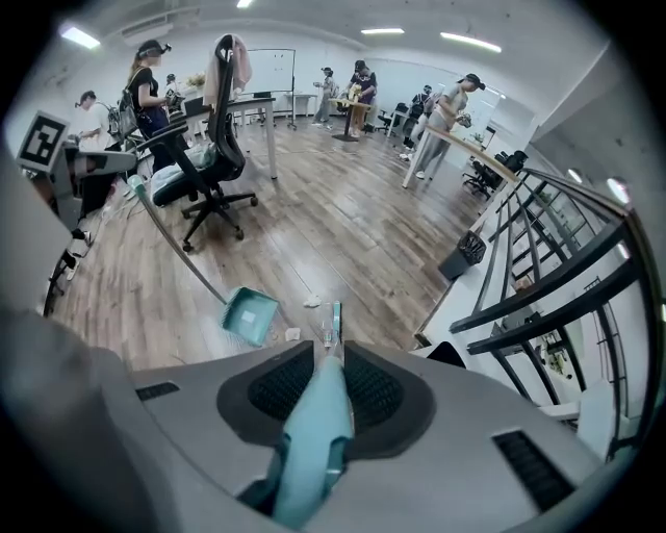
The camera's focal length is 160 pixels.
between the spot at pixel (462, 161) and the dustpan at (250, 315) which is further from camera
The spot at pixel (462, 161) is farther.

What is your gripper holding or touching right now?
A teal tool with a long handle

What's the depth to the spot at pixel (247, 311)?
It's roughly 73.3 cm from the lens.

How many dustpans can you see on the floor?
One

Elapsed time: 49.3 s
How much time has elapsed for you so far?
49.3 s

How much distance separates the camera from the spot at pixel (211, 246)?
That's 92.5 cm.

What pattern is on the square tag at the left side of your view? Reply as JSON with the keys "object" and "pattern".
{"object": "square tag", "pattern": "black and white blocks"}

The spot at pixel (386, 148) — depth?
Around 263.6 cm.

